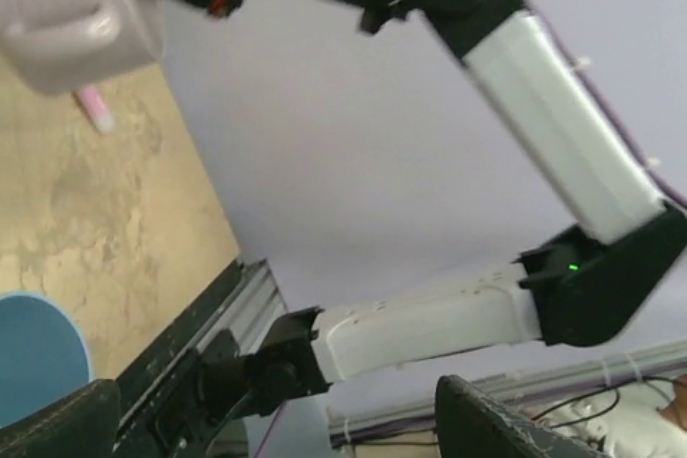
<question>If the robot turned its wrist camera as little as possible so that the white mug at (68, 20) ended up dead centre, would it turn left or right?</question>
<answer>left</answer>
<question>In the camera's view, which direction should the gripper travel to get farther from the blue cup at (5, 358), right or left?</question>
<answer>right</answer>
